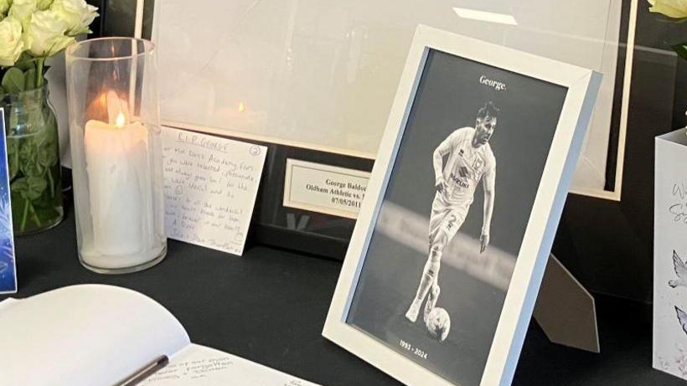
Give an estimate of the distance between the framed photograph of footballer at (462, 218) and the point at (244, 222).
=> ~0.3m
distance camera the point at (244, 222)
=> ~1.5m
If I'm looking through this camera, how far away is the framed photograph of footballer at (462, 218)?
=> ~1.3m
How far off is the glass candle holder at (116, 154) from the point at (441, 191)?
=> ~0.3m
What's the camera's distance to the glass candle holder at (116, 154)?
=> ~1.5m
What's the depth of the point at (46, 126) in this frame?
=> ~1.6m
